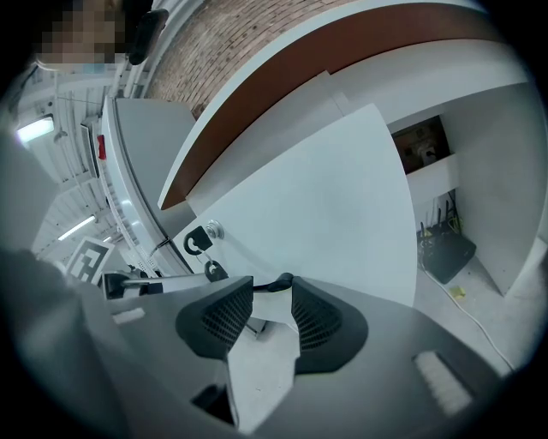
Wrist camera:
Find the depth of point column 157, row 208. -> 40.3 cm
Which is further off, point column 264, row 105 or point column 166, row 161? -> point column 166, row 161
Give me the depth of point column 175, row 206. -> 47.0 cm
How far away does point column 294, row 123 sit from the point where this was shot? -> 12.2 cm
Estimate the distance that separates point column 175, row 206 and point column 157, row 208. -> 7.7 cm
